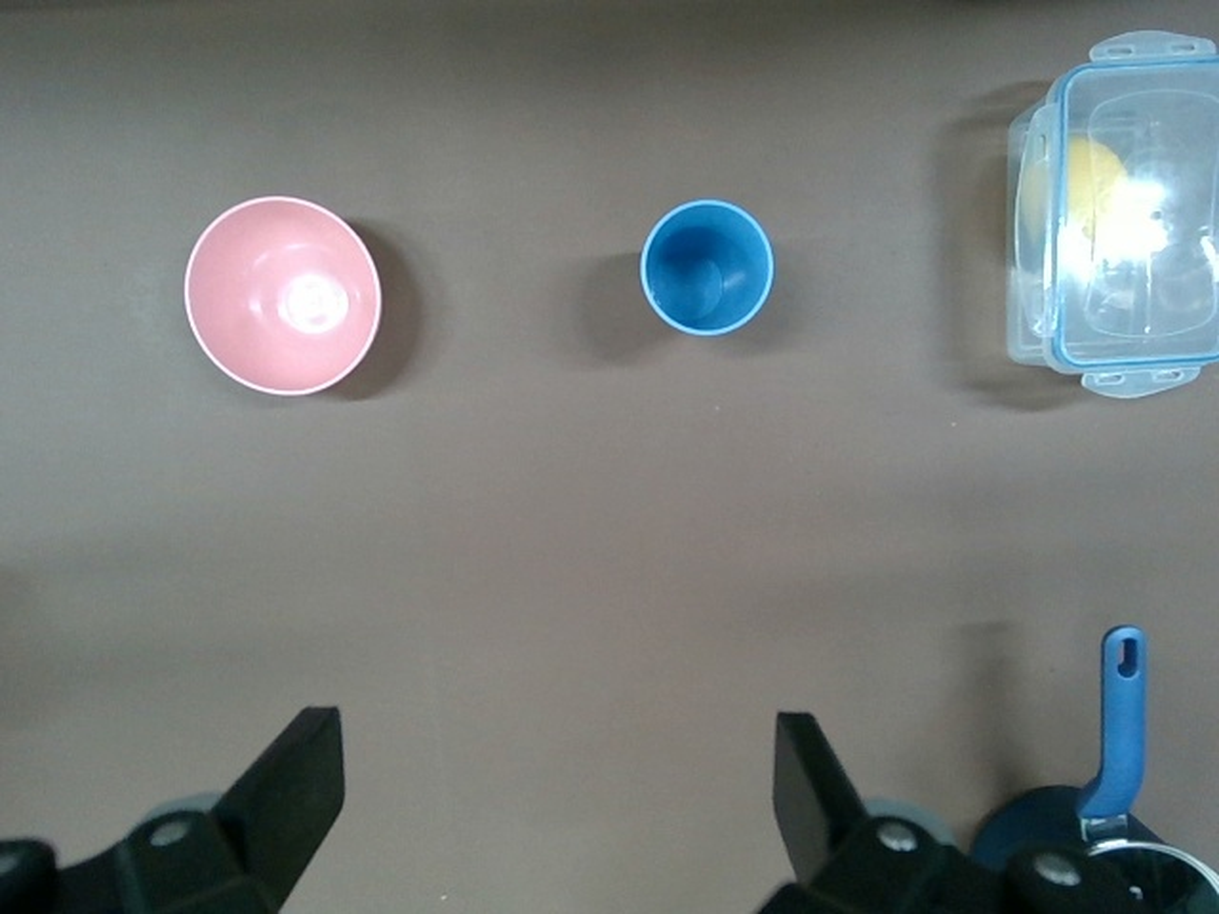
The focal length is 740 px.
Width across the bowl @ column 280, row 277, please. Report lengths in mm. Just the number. 131
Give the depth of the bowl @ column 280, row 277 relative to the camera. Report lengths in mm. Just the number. 547
